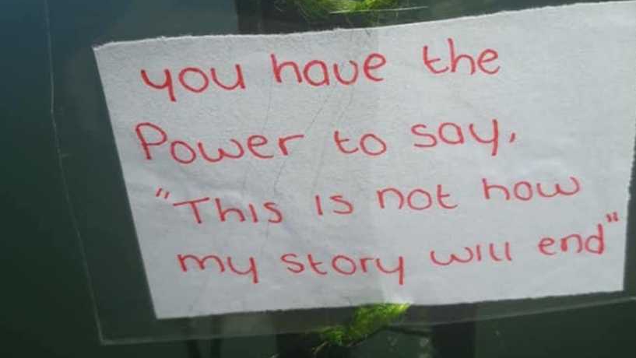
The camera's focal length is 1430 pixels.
Question: The knotted green twine at <363, 318> is how far from the white paper note at <382, 162>?
Answer: 4.1 cm

Question: Point <506, 191> is how far from point <613, 262>?
Answer: 3.6 cm

Question: Point <540, 269> is how far from point <194, 244>?
Answer: 8.1 cm

Question: What is the depth value of the knotted green twine at <363, 318>?
Answer: 33.1 cm

